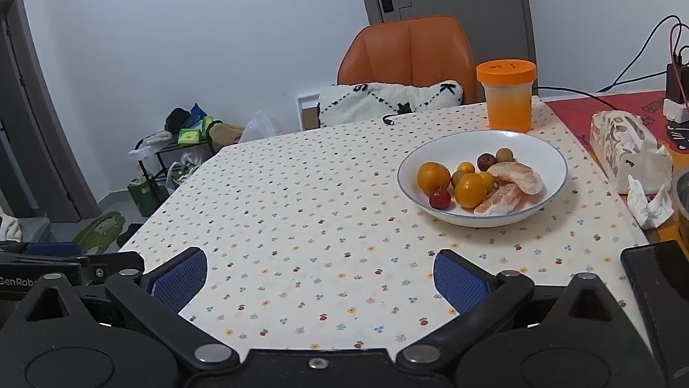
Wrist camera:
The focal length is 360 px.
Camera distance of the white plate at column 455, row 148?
~472 mm
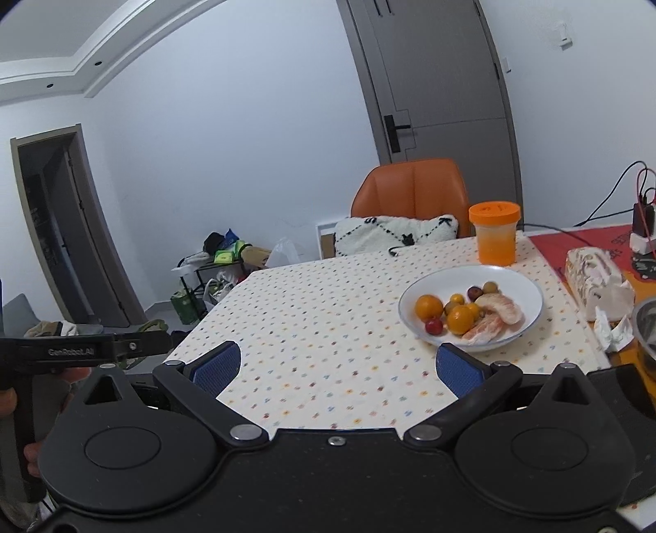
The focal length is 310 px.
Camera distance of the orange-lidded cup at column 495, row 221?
~489 mm
